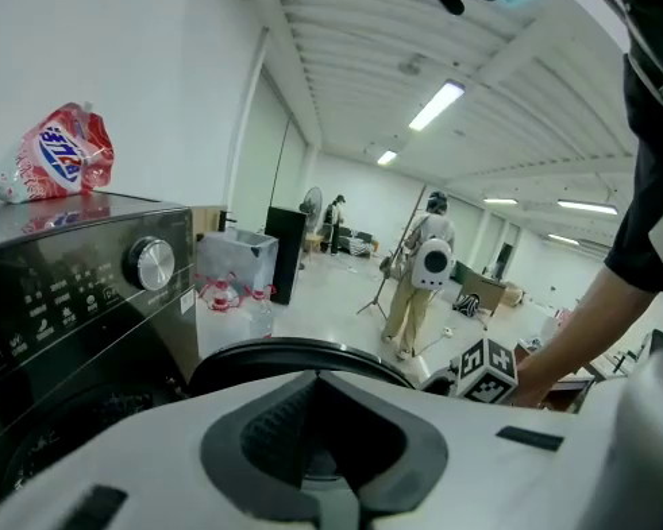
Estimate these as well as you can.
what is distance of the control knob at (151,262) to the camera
19.6 cm.
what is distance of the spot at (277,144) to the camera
293.3 cm.
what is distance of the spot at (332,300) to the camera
274.9 cm.
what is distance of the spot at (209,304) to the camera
81.5 cm.
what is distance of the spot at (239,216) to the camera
236.8 cm.
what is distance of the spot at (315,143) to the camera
466.1 cm.
